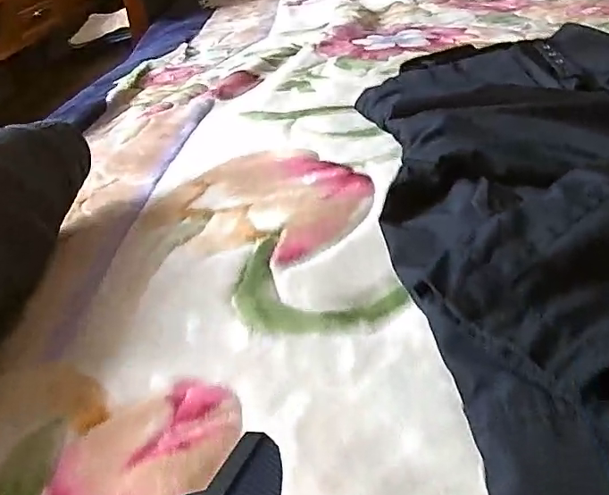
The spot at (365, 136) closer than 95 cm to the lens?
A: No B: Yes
B
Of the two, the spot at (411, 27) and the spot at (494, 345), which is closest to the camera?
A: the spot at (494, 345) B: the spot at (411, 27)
A
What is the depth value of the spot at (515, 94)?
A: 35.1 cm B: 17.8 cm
A
